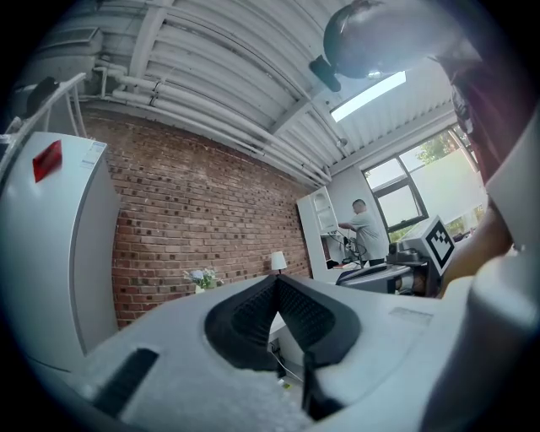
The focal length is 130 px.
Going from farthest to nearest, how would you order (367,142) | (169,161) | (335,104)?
(367,142)
(335,104)
(169,161)

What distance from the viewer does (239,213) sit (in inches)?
53.62

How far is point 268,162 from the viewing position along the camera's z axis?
2.079m

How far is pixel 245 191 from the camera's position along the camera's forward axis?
5.011ft

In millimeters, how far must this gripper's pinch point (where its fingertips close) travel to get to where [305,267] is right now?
1874

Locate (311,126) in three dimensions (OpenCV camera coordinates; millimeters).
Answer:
(673, -1498, 1865)

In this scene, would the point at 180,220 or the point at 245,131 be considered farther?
the point at 245,131

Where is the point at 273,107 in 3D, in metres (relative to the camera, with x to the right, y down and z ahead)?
(0.024, -1.531, 1.516)

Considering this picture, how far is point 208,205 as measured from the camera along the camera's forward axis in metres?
1.150

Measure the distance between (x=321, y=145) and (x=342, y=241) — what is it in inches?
74.50

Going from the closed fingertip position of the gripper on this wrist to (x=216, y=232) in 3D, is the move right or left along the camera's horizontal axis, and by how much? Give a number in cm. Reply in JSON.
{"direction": "left", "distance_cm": 52.1}

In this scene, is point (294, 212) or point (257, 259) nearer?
point (257, 259)

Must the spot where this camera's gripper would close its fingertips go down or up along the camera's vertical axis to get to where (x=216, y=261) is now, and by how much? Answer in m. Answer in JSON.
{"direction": "down", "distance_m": 0.364}

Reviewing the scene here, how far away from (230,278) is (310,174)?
2316 mm

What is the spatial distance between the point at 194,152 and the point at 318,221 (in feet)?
6.050

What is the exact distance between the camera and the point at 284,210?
6.328 ft

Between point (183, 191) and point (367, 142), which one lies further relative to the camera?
point (367, 142)

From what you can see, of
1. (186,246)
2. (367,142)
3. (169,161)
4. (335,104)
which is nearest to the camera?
(186,246)

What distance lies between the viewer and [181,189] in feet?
3.322

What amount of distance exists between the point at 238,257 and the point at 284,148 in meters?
1.622

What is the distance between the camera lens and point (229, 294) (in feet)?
0.266

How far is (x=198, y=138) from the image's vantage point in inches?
51.53

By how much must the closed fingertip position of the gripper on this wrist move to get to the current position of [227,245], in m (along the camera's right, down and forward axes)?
(-0.428, 0.239, 1.030)

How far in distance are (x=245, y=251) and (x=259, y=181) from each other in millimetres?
1003

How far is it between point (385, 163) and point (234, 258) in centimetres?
357.2

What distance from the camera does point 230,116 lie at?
1.193 metres

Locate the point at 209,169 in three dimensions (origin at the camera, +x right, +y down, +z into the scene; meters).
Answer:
(-0.691, -0.498, 1.286)
